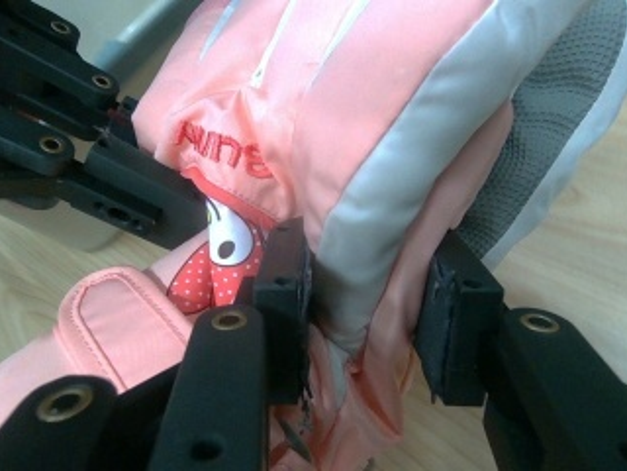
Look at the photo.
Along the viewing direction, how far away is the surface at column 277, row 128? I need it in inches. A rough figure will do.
~3 in
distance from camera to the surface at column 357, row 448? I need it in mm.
~97 mm
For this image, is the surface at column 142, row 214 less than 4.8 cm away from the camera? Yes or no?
no
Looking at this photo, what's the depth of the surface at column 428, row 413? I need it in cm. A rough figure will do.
~18 cm
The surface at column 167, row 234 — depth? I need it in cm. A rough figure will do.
~12 cm
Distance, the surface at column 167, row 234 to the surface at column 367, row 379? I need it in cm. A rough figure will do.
~7 cm
